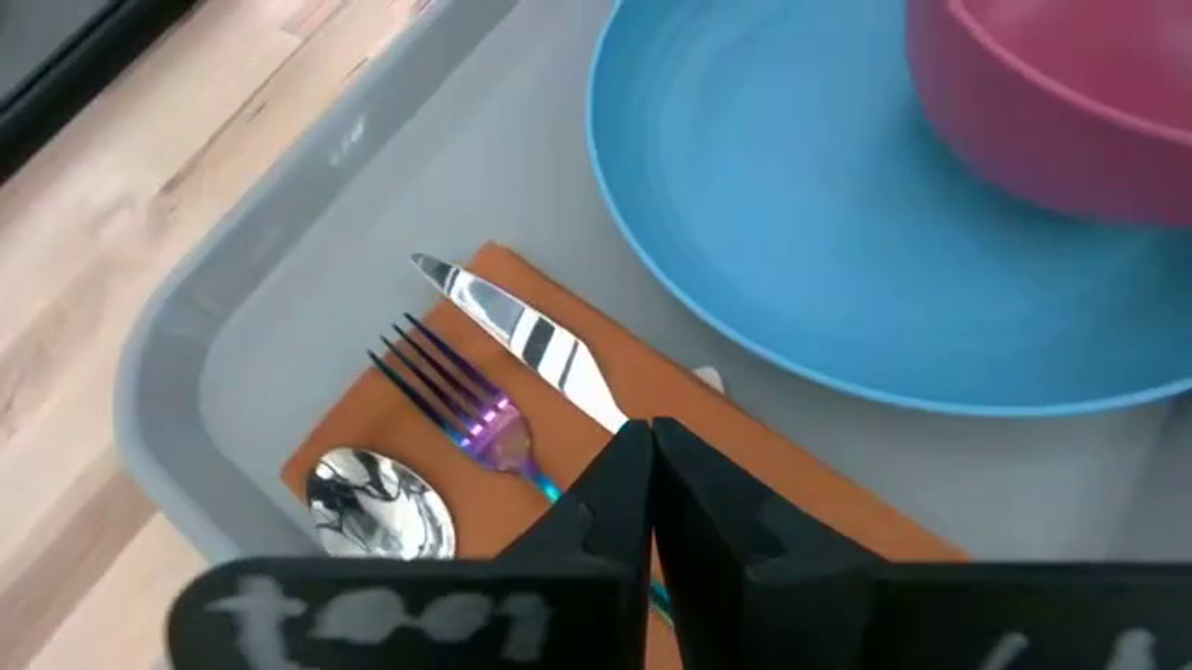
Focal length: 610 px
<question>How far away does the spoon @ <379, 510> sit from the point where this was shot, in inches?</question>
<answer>Close to 8.1in.</answer>
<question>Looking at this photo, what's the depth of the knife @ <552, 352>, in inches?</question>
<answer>It's about 8.7in away.</answer>
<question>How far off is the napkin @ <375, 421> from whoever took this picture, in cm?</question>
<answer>Estimated at 22.6cm.</answer>
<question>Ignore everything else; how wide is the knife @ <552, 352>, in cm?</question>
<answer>It measures about 1.8cm.</answer>
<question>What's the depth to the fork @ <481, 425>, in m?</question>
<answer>The fork @ <481, 425> sits about 0.214m away.</answer>
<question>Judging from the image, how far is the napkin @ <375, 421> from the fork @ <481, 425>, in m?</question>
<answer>I'd say 0.044m.</answer>
